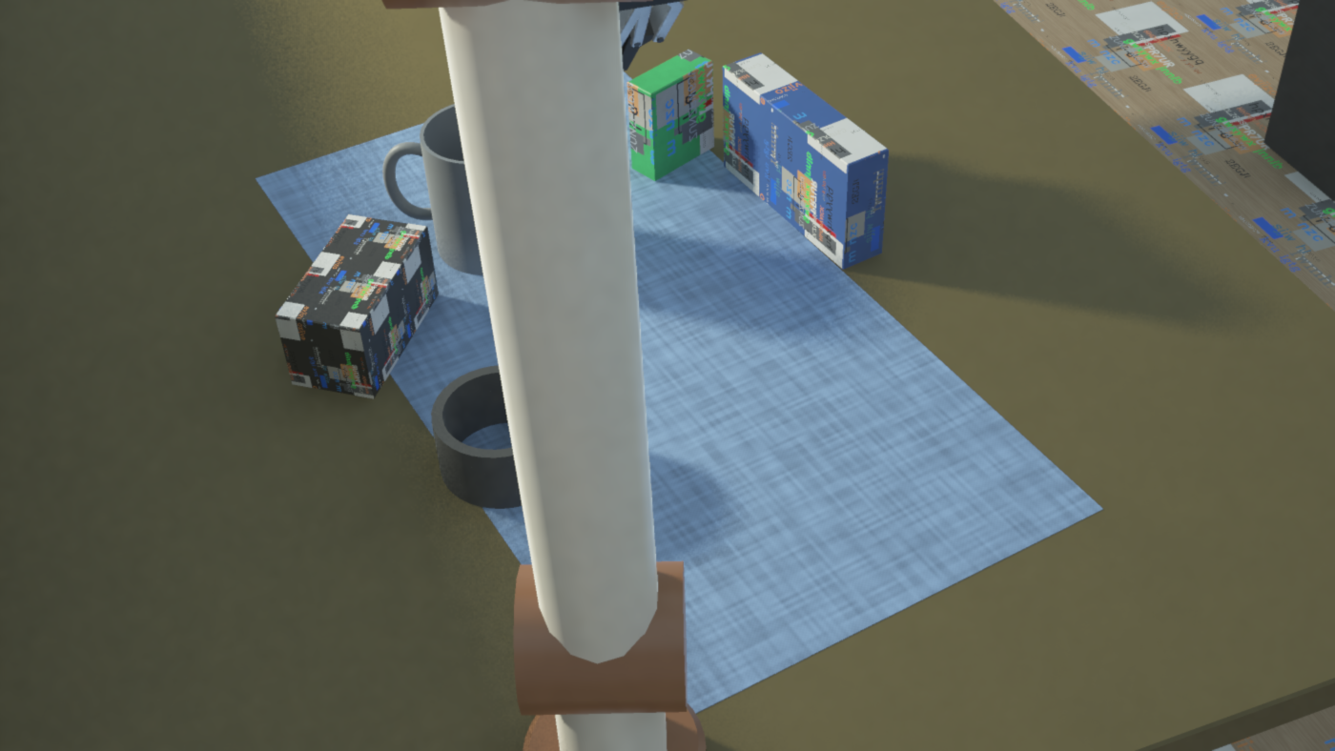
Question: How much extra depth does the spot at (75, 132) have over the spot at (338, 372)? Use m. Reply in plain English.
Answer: by 0.29 m

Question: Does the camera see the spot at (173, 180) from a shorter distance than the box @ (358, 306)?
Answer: No

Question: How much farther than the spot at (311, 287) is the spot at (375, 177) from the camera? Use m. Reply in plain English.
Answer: Roughly 0.22 m farther from the camera.

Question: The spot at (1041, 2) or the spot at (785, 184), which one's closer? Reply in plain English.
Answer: It's the spot at (785, 184).

